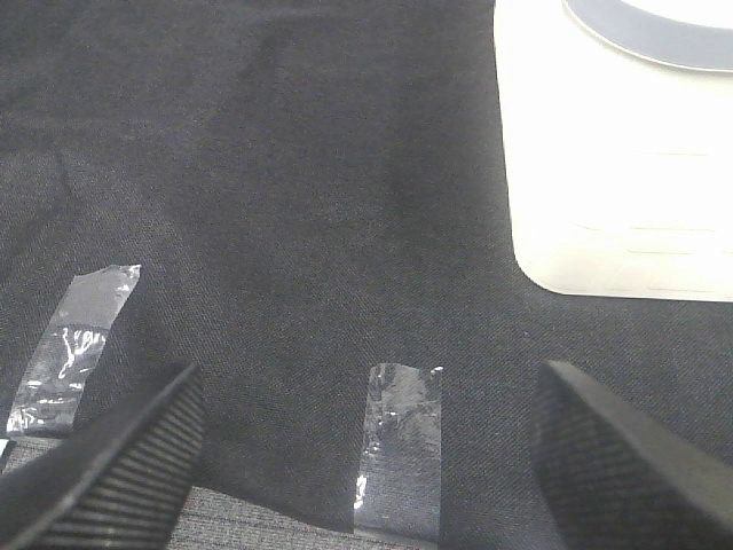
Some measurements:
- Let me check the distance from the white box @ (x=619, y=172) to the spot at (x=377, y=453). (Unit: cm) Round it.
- approximately 20 centimetres
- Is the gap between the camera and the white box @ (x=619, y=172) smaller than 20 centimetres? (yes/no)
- no
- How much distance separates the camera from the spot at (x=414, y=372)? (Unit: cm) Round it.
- approximately 35 centimetres
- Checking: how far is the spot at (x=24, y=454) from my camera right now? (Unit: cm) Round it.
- approximately 33 centimetres
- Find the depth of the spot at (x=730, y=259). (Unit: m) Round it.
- approximately 0.33 metres
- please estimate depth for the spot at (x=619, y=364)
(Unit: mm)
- approximately 351 millimetres
